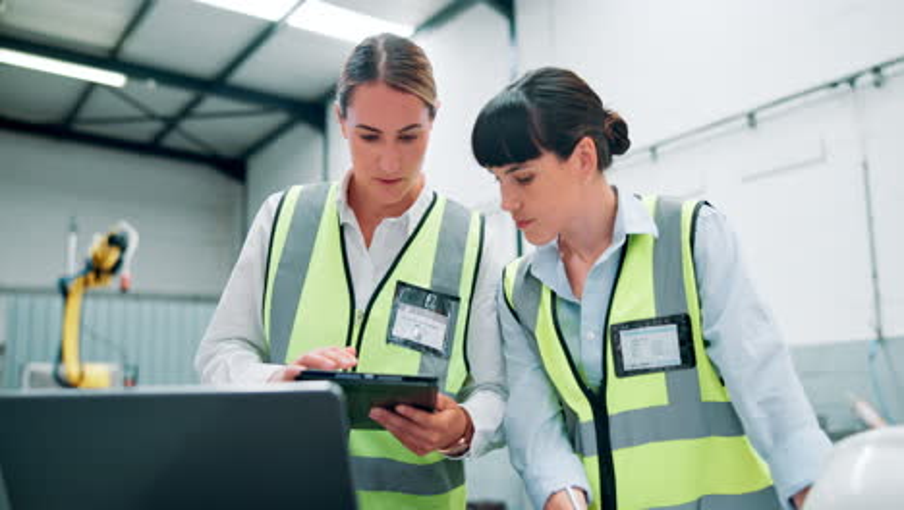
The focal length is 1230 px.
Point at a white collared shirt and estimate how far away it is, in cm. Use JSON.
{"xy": [366, 267], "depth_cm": 185.2}
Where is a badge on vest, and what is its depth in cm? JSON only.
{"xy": [653, 344], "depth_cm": 170.5}
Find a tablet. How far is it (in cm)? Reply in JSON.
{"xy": [377, 393], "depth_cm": 151.2}
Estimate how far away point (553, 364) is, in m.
1.773
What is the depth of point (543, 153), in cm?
178.2
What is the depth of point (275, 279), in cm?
183.4
